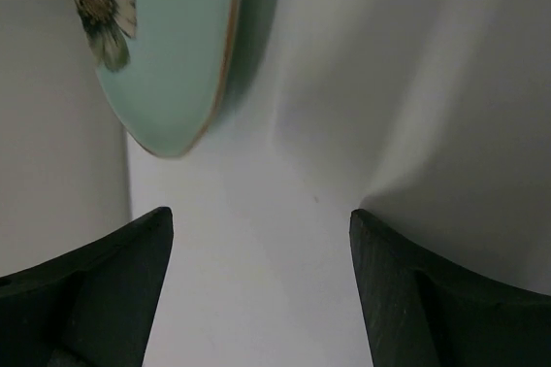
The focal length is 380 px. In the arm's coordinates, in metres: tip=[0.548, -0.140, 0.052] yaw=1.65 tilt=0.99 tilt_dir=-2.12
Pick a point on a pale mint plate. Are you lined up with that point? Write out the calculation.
Pale mint plate: at (156, 1)
Where the gripper would land if lowered straight down: (312, 198)
Offset right in the image ≈ -0.125 m
Offset up in the image ≈ 0.084 m
Image right, in the arm's axes = (cos(yaw), sin(yaw)) = (cos(1.65), sin(1.65)) = (-0.079, 0.997)
Image up, in the arm's axes = (-sin(yaw), cos(yaw)) = (-0.997, -0.079)
Move = offset right × image right + offset up × image up = -0.125 × (-0.079, 0.997) + 0.084 × (-0.997, -0.079) = (-0.074, -0.131) m
Goal = tip + move = (0.548, -0.140) + (-0.074, -0.131) = (0.474, -0.271) m
Distance to move = √((-0.074)² + (-0.131)²) = 0.150 m
Lined up (within 0.02 m)? 0.150 ≥ 0.02, so no
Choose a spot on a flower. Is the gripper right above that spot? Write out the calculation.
Flower: at (107, 7)
Where the gripper would land if lowered straight down: (312, 198)
Offset right in the image ≈ -0.182 m
Offset up in the image ≈ 0.084 m
Image right, in the arm's axes = (cos(yaw), sin(yaw)) = (cos(1.65), sin(1.65)) = (-0.079, 0.997)
Image up, in the arm's axes = (-sin(yaw), cos(yaw)) = (-0.997, -0.079)
Move = offset right × image right + offset up × image up = -0.182 × (-0.079, 0.997) + 0.084 × (-0.997, -0.079) = (-0.069, -0.188) m
Goal = tip + move = (0.548, -0.140) + (-0.069, -0.188) = (0.479, -0.328) m
Distance to move = √((-0.069)² + (-0.188)²) = 0.200 m
Lined up (within 0.02 m)? 0.200 ≥ 0.02, so no
